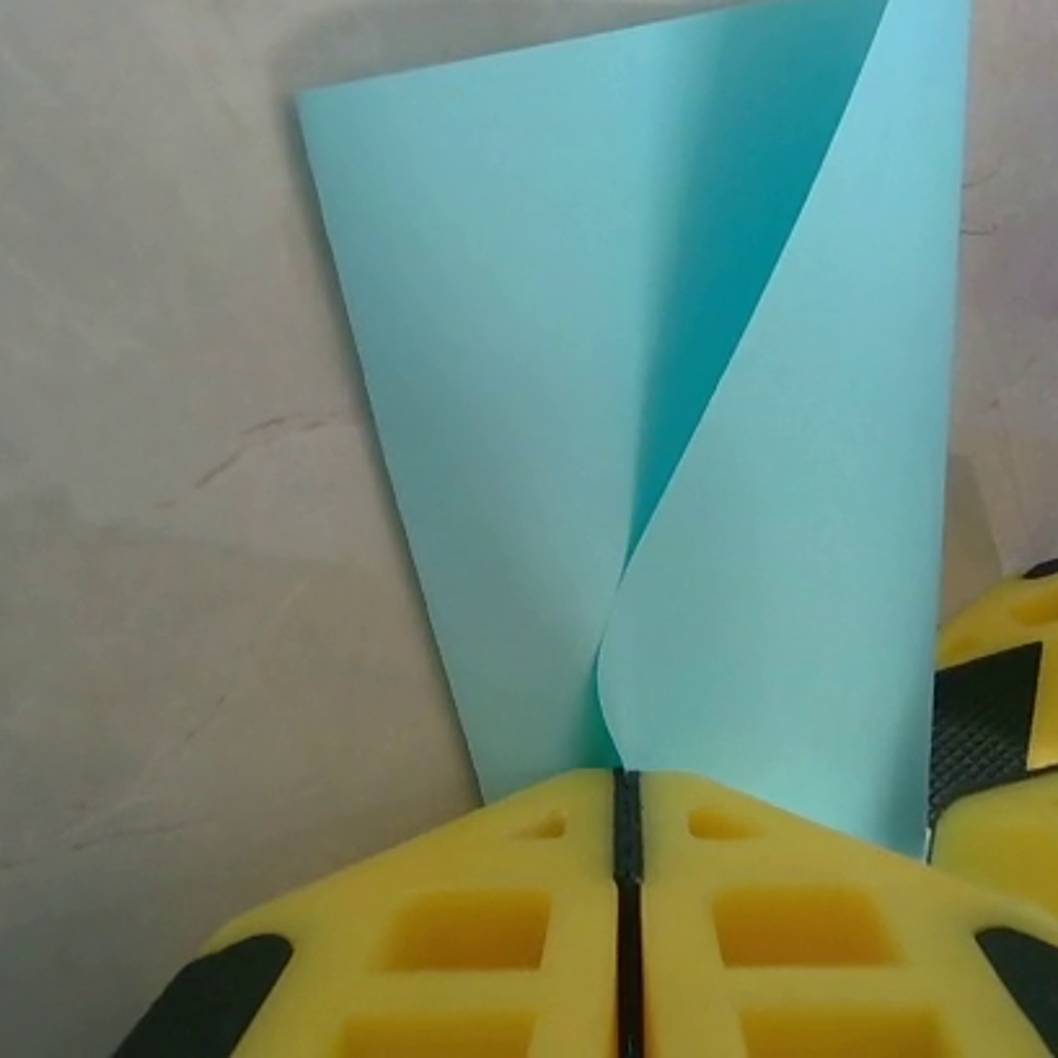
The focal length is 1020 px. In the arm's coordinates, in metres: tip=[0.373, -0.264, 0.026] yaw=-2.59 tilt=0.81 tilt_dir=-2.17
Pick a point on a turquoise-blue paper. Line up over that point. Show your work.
Turquoise-blue paper: pixel (647, 257)
Going straight down, the gripper lands at: (585, 802)
Gap right in the picture ≈ 0.002 m
Gap up in the picture ≈ 0.051 m
Picture right, in the arm's axes = (cos(yaw), sin(yaw)) = (cos(-2.59), sin(-2.59)) = (-0.852, -0.524)
Picture up, in the arm's axes = (-sin(yaw), cos(yaw)) = (0.524, -0.852)
Move = gap right × picture right + gap up × picture up = 0.002 × (-0.852, -0.524) + 0.051 × (0.524, -0.852) = (0.025, -0.044) m
Goal = tip + move = (0.373, -0.264) + (0.025, -0.044) = (0.398, -0.308) m
Distance to move = √(0.025² + (-0.044)²) = 0.051 m
Lined up to begin with (within 0.02 m)? 0.051 ≥ 0.02, so no
